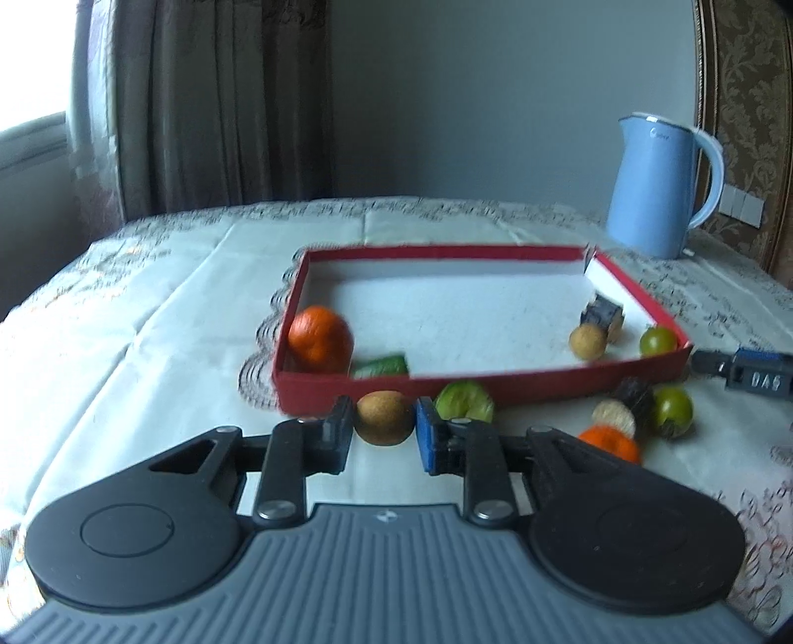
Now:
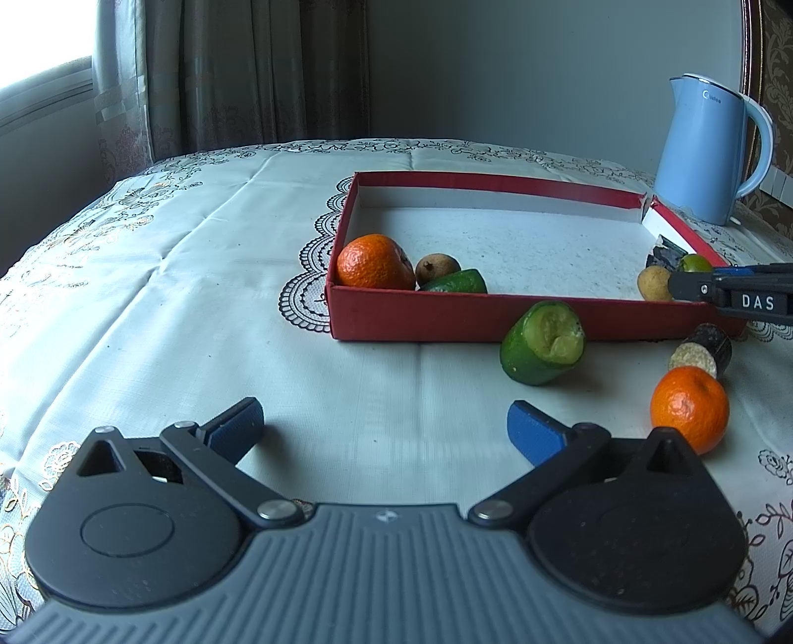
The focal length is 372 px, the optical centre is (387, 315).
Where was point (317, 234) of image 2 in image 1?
[272, 311]
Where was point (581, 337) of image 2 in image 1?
[491, 410]
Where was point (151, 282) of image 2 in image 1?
[128, 357]
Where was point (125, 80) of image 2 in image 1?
[97, 139]
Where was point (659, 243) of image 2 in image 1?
[592, 301]
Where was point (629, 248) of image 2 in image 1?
[568, 303]
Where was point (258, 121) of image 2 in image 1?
[224, 179]
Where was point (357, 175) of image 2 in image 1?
[308, 252]
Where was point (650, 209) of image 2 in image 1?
[592, 260]
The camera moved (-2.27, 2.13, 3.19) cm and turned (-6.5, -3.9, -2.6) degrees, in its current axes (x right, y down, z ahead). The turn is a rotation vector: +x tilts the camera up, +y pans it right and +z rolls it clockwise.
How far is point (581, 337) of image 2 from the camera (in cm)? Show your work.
Same point in image 1: (491, 410)
Lens distortion: too large to triangulate
Depth ≈ 14.8 cm
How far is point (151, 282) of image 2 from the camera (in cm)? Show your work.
Same point in image 1: (128, 357)
Lens distortion: too large to triangulate
Depth ≈ 23.6 cm
